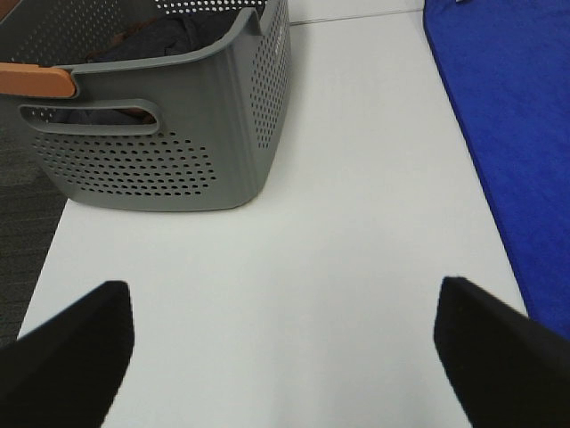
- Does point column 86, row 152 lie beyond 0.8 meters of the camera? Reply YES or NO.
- NO
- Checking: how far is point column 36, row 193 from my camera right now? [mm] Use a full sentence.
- The estimated depth of point column 36, row 193 from the camera is 1559 millimeters.
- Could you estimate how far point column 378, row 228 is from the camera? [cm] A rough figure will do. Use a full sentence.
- From the viewpoint of this photo, point column 378, row 228 is 43 centimeters away.
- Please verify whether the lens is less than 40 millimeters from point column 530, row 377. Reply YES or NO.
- NO
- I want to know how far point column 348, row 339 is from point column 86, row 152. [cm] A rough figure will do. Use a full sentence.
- Taking depth into account, point column 348, row 339 and point column 86, row 152 are 28 centimeters apart.
